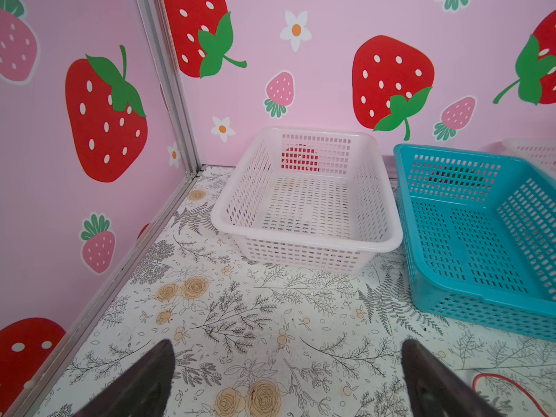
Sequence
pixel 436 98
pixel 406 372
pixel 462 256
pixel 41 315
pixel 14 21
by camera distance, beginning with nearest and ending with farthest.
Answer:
pixel 406 372, pixel 14 21, pixel 41 315, pixel 462 256, pixel 436 98

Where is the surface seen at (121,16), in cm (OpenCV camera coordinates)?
(-26.9, -31.1, 43.4)

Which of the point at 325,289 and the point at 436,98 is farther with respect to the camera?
the point at 436,98

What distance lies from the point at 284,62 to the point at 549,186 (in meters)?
0.538

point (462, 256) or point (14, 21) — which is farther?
point (462, 256)

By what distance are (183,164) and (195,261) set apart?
1.107 feet

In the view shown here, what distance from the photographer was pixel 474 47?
45.1 centimetres

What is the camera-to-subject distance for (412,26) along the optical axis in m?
0.450

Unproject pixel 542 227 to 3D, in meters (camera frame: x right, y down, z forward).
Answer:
(0.442, 0.029, 0.364)

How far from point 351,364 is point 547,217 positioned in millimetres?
401

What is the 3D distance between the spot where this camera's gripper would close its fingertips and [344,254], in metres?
0.244

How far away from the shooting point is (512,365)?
0.268m

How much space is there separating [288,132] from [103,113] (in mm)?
351

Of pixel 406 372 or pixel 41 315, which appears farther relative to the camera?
pixel 41 315

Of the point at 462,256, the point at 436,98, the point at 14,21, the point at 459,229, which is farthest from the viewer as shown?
the point at 436,98

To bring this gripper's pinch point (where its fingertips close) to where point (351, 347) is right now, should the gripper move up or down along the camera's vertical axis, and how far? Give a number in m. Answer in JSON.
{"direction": "down", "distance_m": 0.115}

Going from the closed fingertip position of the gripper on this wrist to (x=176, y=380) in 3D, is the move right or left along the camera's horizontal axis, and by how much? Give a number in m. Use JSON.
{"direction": "left", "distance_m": 0.123}

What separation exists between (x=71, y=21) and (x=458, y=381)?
53.0 centimetres

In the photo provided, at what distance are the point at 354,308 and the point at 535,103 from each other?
0.583 metres

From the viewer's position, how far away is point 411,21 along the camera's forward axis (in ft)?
1.465

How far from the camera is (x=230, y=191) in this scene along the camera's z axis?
0.376 meters

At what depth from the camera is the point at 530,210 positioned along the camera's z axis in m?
0.394

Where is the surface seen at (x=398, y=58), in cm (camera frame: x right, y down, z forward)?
(25.0, -28.9, 48.1)

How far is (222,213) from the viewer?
343mm

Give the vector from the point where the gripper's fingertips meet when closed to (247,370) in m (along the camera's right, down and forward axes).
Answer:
(-0.041, 0.130, 0.187)

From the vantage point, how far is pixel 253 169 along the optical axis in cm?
47.2

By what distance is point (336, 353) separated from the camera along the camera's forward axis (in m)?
0.288
